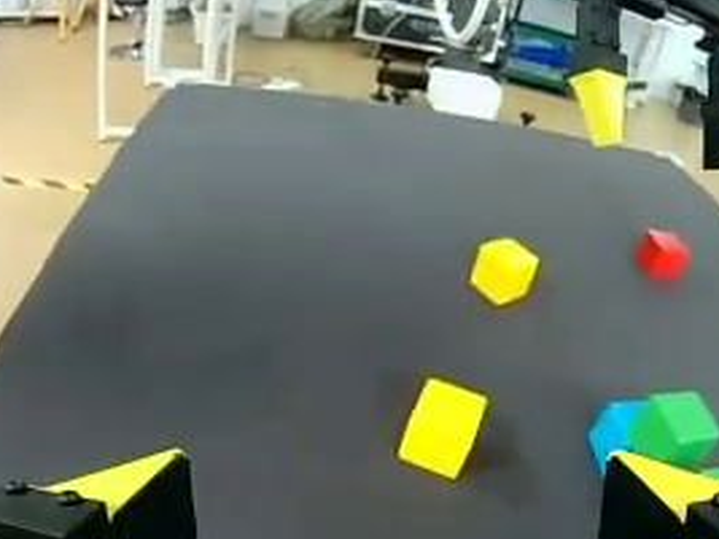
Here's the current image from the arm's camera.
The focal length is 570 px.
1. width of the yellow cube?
3.0 centimetres
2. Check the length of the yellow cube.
4.4 centimetres
